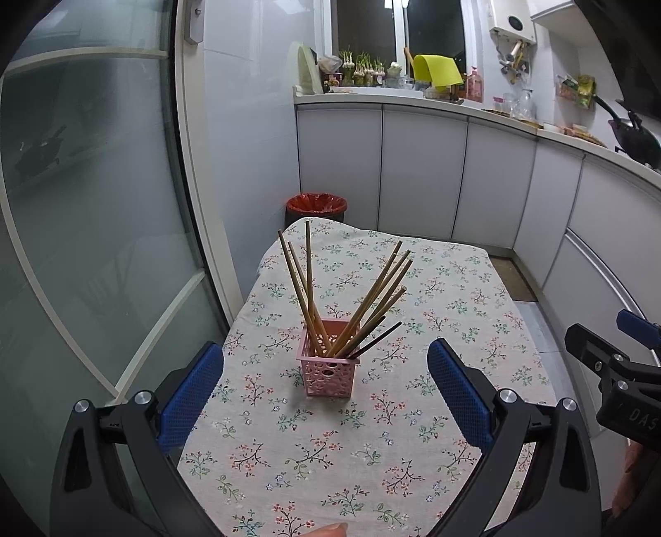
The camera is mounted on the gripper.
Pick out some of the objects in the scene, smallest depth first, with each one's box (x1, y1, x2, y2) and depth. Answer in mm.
wooden chopstick: [335, 286, 407, 356]; 289 mm
pink plastic basket: [297, 319, 360, 398]; 316 mm
wooden chopstick: [278, 230, 323, 356]; 340 mm
glass jar: [502, 93, 517, 116]; 992 mm
brown floor mat: [490, 256, 537, 302]; 1025 mm
glass jar: [493, 96, 504, 112]; 1083 mm
red-lined trash bin: [285, 193, 347, 228]; 1108 mm
pink soap bottle: [466, 67, 483, 102]; 1115 mm

